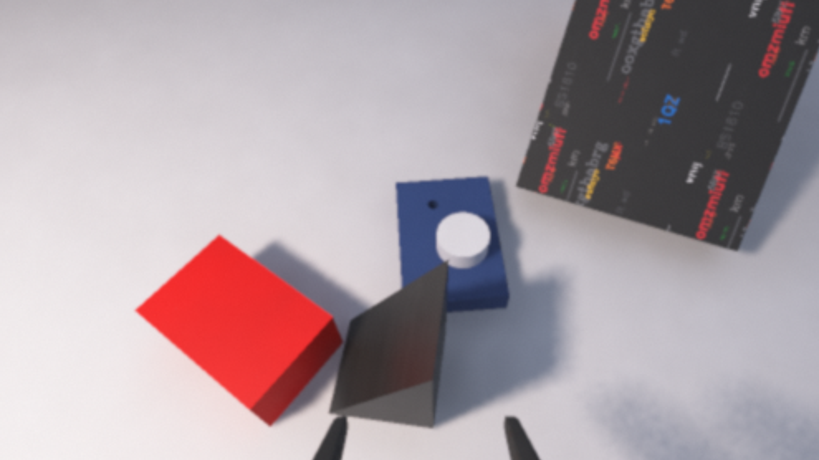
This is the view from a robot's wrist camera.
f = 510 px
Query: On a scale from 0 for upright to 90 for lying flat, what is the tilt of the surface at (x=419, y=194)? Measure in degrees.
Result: 89
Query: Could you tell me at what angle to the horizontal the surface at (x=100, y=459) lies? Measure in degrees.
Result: 0
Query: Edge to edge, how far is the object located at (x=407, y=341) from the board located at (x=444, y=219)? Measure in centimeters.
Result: 0.7
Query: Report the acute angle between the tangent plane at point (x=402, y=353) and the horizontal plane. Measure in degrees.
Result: 56
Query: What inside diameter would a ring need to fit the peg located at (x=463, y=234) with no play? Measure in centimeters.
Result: 3.0
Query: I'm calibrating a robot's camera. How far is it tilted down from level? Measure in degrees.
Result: 56
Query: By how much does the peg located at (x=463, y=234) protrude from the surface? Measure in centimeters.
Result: 1.3
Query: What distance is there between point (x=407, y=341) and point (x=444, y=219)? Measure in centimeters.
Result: 9.5
